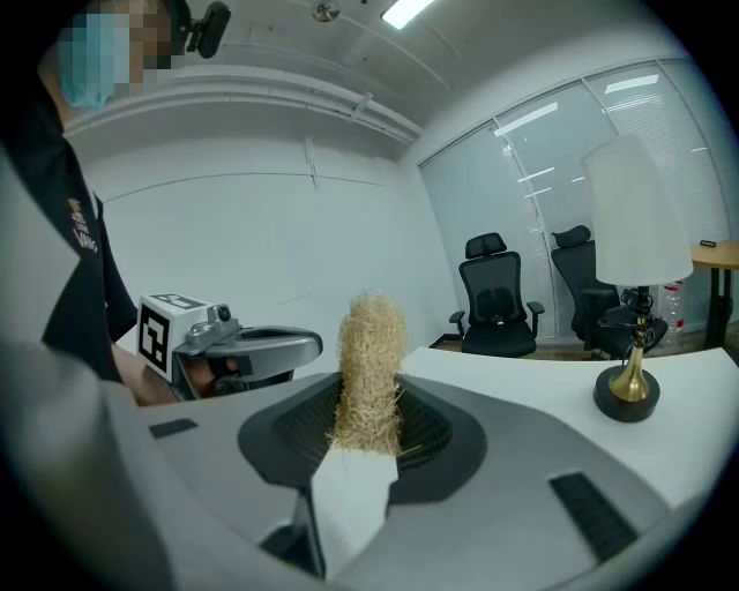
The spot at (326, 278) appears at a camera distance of 1.42 m.
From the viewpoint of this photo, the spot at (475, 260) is 1.39 m away.
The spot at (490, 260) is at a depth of 1.30 m.
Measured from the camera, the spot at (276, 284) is 1.20 m away.
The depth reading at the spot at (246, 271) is 1.10 m.
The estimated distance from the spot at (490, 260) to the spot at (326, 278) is 1.40 m.
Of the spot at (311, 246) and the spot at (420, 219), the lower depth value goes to the spot at (311, 246).
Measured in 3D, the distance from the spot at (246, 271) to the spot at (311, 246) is 0.54 m.
